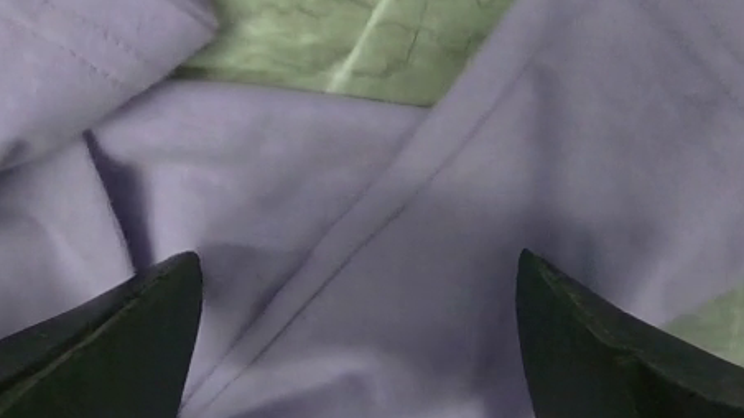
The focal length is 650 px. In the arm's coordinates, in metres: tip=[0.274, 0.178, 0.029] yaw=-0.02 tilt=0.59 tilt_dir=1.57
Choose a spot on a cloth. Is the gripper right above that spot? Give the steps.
Cloth: pixel (619, 135)
Spot straight below the gripper: (357, 260)
Gap right in the picture ≈ 0.058 m
Gap up in the picture ≈ 0.030 m
Picture right, in the arm's axes = (cos(yaw), sin(yaw)) = (cos(-0.02), sin(-0.02)) = (1.000, -0.020)
Picture up, in the arm's axes = (-sin(yaw), cos(yaw)) = (0.020, 1.000)
Move = gap right × picture right + gap up × picture up = 0.058 × (1.000, -0.020) + 0.030 × (0.020, 1.000) = (0.059, 0.029) m
Target = tip + move = (0.274, 0.178) + (0.059, 0.029) = (0.333, 0.207) m
Length of the move = √(0.059² + 0.029²) = 0.066 m
Lined up (within 0.02 m)? 0.066 ≥ 0.02, so no
